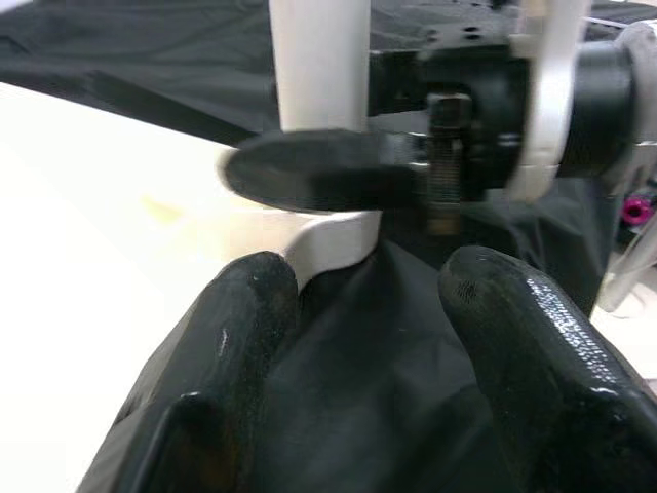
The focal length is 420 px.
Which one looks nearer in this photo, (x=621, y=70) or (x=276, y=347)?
(x=276, y=347)

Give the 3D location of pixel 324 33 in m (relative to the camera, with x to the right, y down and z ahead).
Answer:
(-0.003, -0.067, 0.132)

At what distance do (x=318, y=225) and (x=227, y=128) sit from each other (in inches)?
6.12

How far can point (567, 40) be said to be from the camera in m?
0.107

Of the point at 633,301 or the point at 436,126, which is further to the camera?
the point at 633,301

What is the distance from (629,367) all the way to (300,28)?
0.125m

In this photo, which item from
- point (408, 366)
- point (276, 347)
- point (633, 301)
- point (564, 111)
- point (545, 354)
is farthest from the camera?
point (633, 301)

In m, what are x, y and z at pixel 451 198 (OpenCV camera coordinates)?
(0.035, -0.014, 0.123)

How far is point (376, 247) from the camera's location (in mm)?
223

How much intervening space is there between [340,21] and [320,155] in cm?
4.6

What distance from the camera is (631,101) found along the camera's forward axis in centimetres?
12.0

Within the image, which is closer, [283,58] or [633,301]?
[283,58]

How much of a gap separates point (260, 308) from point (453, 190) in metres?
0.073

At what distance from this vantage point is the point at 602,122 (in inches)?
4.80

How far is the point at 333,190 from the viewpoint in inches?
4.94

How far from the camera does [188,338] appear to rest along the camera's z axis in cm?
6.2

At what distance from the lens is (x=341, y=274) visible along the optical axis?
0.212 metres

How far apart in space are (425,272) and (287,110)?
110 millimetres

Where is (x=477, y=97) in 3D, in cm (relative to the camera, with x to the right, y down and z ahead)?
(4.1, -4.2, 11.8)

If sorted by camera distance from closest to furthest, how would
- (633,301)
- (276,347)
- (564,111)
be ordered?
(276,347) < (564,111) < (633,301)

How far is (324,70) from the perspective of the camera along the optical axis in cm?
13.7

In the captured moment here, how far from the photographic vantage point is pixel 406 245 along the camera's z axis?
227 mm

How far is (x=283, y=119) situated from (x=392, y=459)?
0.426 ft
